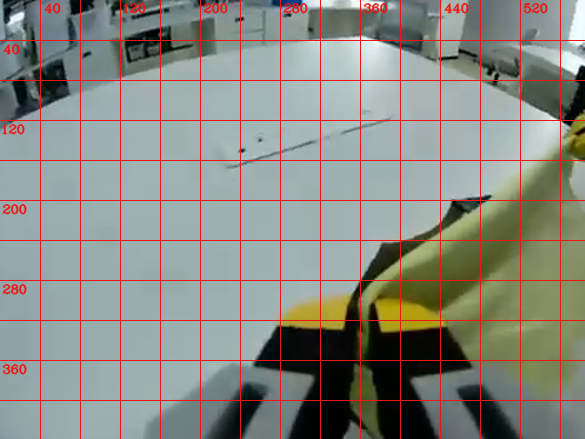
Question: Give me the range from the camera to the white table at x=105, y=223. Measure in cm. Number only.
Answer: 31.1

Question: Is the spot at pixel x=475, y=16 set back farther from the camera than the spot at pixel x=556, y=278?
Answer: yes

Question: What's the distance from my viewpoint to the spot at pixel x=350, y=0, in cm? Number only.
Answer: 296.4

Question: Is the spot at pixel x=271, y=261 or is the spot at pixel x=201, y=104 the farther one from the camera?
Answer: spot at pixel x=201, y=104

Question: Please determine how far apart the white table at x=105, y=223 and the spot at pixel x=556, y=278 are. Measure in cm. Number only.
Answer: 48.9

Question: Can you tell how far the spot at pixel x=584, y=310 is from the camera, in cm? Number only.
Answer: 17.3

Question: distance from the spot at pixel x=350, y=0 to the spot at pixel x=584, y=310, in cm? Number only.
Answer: 398.1

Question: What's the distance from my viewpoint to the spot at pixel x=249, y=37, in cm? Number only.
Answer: 198.4

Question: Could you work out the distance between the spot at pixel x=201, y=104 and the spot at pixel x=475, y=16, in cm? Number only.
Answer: 530.2

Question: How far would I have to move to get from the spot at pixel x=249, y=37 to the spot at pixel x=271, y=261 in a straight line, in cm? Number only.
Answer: 223.7

